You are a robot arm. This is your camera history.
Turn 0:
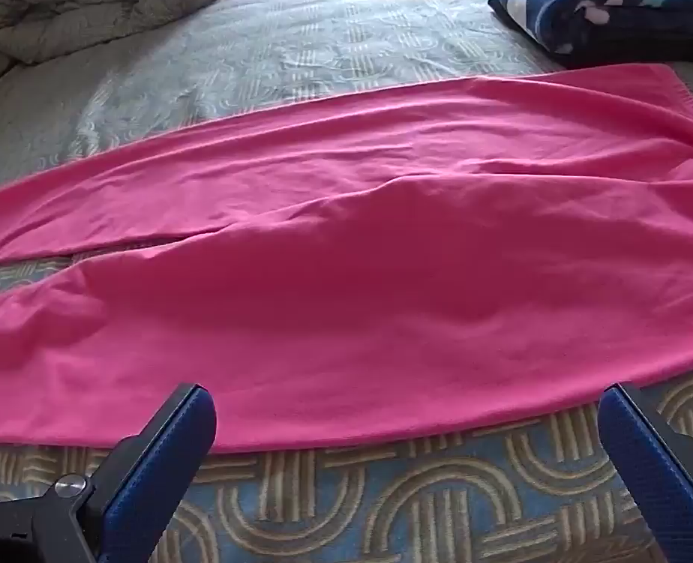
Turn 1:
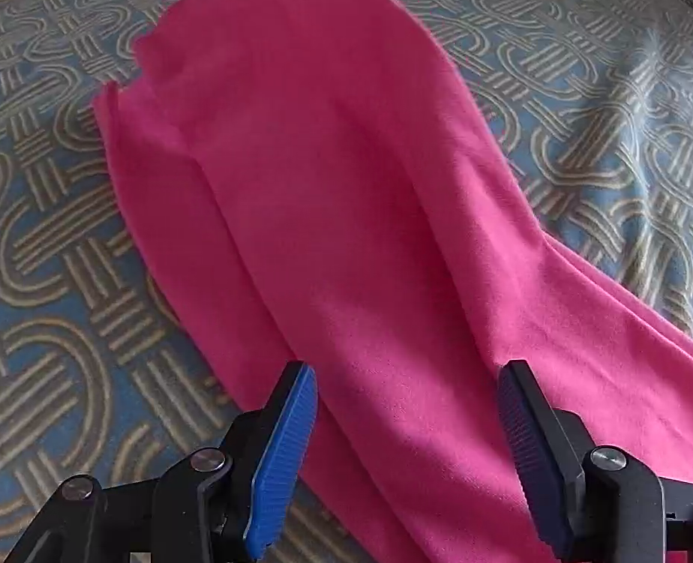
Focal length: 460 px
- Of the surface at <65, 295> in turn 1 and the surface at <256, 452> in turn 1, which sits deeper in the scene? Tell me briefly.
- Looks like the surface at <65, 295> in turn 1.
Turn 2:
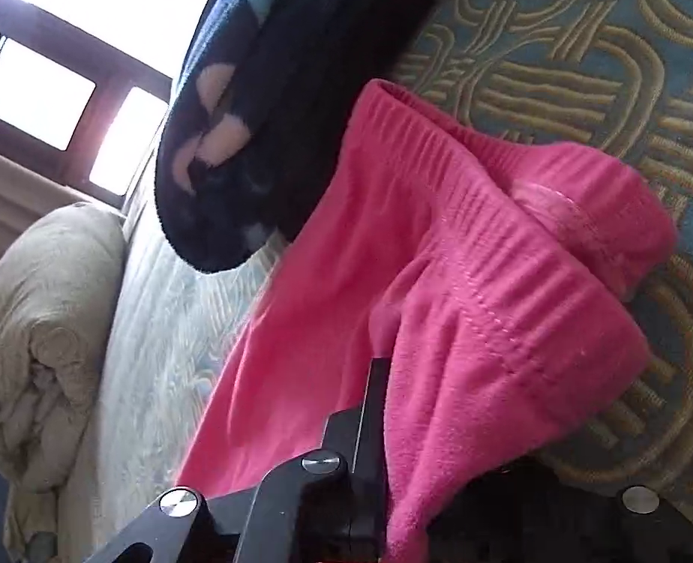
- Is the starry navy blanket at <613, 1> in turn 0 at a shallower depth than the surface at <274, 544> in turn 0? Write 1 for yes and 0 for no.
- 0
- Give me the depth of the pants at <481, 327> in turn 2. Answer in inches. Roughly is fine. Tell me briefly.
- Roughly 3 in from the viewpoint.
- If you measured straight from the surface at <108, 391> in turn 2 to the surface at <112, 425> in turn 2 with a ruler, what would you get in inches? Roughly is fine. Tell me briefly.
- It's about 4 in.
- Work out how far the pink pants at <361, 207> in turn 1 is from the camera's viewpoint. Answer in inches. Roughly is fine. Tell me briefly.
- Depth: 6 in.
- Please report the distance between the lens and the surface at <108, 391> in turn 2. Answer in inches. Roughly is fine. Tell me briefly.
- Looks like 27 in.
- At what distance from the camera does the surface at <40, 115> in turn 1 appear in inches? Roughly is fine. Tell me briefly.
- That's 7 in.
